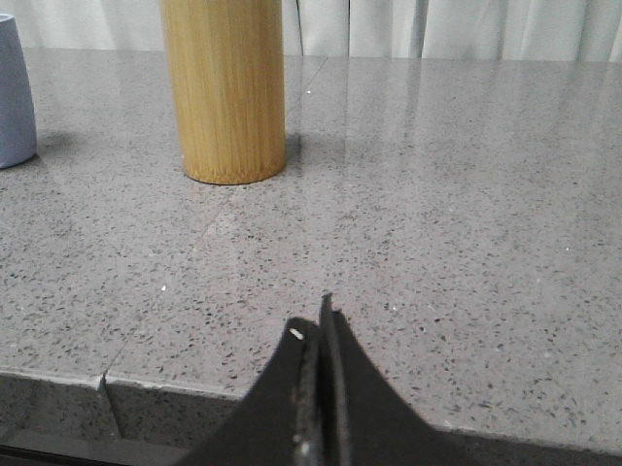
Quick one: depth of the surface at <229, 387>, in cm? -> That's 18.9 cm.
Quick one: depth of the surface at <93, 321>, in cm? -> That's 22.3 cm.
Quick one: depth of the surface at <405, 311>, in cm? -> That's 22.7 cm.
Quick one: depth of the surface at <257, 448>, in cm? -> That's 6.5 cm.
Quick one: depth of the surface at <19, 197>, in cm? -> That's 33.4 cm.
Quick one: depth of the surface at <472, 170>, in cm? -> That's 36.6 cm.
